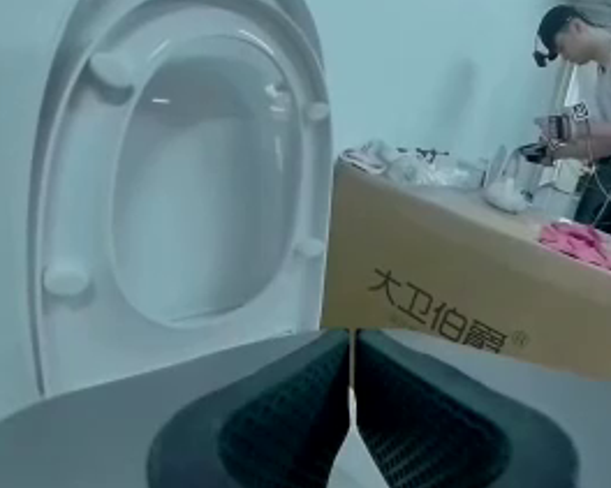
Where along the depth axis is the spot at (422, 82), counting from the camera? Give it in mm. Somewhere near 1027 mm.
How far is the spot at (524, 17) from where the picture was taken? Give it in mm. 1426 mm or so.
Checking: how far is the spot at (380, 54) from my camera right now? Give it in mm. Approximately 831 mm.
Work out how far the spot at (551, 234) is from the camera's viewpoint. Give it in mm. Close to 754 mm.
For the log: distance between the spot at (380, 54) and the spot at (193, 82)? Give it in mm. The distance is about 668 mm.
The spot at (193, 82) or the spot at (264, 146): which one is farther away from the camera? The spot at (264, 146), by depth.
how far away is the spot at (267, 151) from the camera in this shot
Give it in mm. Depth: 443 mm.
